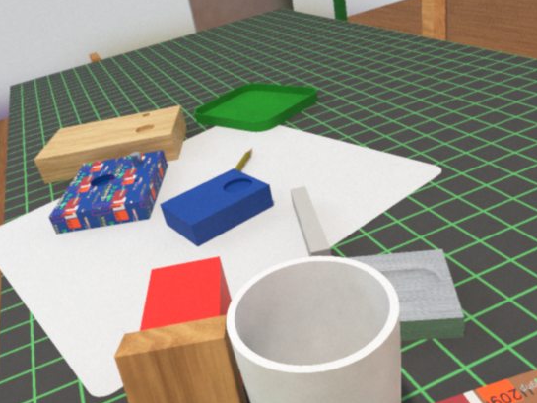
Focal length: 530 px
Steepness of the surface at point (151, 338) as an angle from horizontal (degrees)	14
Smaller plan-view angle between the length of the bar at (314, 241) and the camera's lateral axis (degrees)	83
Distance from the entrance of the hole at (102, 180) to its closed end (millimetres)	9
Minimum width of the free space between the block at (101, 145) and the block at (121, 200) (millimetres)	15
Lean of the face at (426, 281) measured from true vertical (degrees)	90
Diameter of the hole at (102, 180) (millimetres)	33
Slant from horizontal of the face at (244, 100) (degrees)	0
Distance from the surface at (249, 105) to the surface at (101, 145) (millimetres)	258
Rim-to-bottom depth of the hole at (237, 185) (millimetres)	5
